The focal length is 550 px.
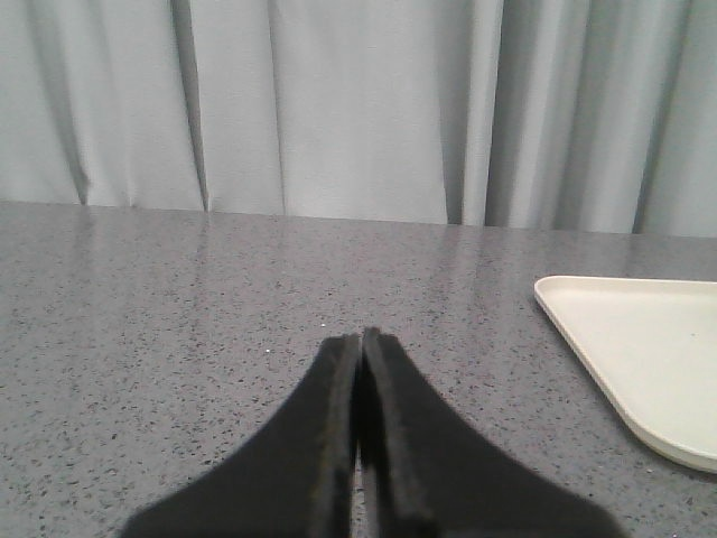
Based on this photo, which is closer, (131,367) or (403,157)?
(131,367)

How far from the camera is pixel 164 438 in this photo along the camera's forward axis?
0.254m

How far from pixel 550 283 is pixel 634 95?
0.280 m

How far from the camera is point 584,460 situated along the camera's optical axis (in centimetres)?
25.3

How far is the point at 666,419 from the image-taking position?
0.928 ft

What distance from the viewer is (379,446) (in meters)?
0.083

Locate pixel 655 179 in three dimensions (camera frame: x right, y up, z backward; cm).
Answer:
(35.1, 7.6, -65.6)

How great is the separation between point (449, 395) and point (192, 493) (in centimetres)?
25.4

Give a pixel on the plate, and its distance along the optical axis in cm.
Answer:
[639,349], 35.5 cm

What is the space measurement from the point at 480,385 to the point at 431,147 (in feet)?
1.155

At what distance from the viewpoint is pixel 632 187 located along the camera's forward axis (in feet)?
2.058

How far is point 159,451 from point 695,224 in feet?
2.070

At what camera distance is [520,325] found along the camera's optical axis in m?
0.387

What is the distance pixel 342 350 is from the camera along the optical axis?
0.106 metres

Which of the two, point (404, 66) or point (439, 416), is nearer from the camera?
point (439, 416)

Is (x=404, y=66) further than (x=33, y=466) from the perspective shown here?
Yes

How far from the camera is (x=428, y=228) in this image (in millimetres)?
612

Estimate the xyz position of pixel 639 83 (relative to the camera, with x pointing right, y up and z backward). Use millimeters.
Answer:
(295, 169, -584)
